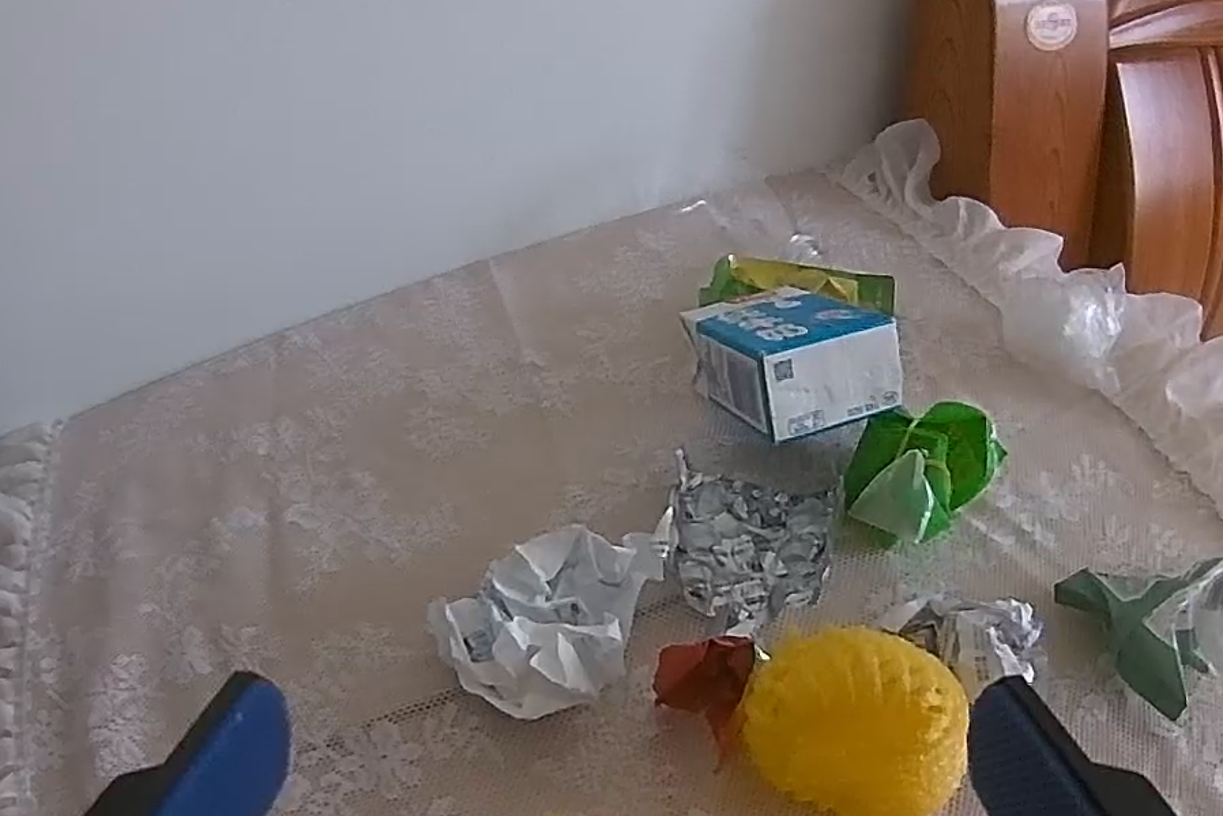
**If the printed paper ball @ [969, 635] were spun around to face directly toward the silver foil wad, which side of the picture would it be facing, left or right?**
left

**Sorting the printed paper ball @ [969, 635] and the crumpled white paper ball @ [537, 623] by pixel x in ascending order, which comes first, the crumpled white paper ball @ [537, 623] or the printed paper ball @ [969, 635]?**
the crumpled white paper ball

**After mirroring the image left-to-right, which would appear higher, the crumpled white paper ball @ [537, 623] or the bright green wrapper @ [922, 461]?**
the bright green wrapper

